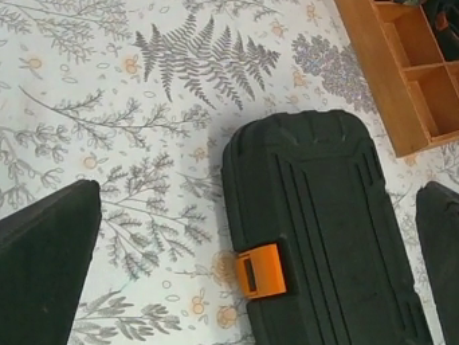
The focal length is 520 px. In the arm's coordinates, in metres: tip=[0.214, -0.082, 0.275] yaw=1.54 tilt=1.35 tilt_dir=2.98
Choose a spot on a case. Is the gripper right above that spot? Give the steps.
Case: at (338, 322)
Where the gripper would land: (57, 296)
Gap right in the image ≈ 0.191 m
Gap up in the image ≈ -0.012 m
Image right, in the arm's axes = (cos(yaw), sin(yaw)) = (cos(1.54), sin(1.54)) = (0.031, 1.000)
Image up, in the arm's axes = (-sin(yaw), cos(yaw)) = (-1.000, 0.031)
Move = gap right * image right + gap up * image up = 0.191 * (0.031, 1.000) + (-0.012) * (-1.000, 0.031) = (0.018, 0.191) m
Target = tip + move = (0.214, -0.082) + (0.018, 0.191) = (0.232, 0.109) m
Distance to move = sqrt(0.018^2 + 0.191^2) = 0.192 m
Lined up (within 0.02 m)? 0.192 >= 0.02, so no
